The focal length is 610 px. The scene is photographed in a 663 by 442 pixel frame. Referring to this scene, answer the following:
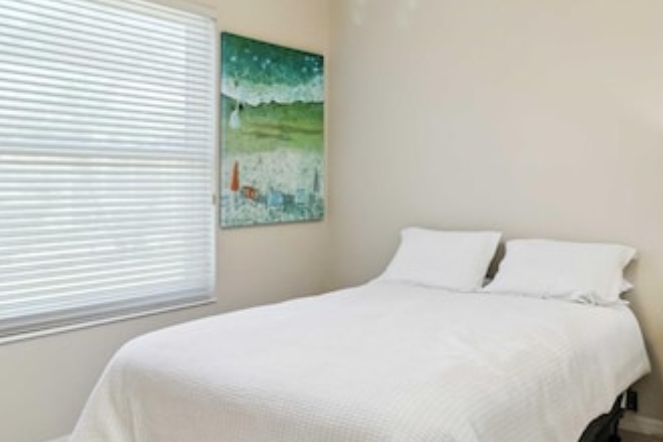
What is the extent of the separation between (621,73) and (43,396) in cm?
325

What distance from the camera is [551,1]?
3249 mm

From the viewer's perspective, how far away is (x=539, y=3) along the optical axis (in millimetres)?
3295

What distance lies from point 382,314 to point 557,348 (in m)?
0.79

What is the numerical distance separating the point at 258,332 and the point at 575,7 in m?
2.37

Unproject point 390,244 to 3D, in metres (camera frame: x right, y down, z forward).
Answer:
(0.42, 0.15, 4.11)

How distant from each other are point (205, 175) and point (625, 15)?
2.49 metres

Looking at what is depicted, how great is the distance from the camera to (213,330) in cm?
245

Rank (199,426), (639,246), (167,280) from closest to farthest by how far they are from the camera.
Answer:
(199,426), (639,246), (167,280)

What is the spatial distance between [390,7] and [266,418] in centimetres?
301

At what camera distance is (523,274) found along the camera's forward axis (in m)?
3.11

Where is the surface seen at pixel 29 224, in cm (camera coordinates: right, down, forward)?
(-135, 1, 301)

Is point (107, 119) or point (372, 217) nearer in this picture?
point (107, 119)

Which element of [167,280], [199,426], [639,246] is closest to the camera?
[199,426]

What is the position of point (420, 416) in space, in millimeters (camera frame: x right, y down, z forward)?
(242, 512, 1613)

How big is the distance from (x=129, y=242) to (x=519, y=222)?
2.13 m

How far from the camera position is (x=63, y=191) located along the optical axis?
122 inches

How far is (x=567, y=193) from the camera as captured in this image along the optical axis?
10.6 feet

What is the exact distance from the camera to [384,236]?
4137mm

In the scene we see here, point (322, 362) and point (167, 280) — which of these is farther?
point (167, 280)

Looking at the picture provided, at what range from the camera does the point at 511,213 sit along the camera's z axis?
3.48 meters

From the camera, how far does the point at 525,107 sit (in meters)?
3.39

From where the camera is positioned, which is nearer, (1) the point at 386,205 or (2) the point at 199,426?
(2) the point at 199,426
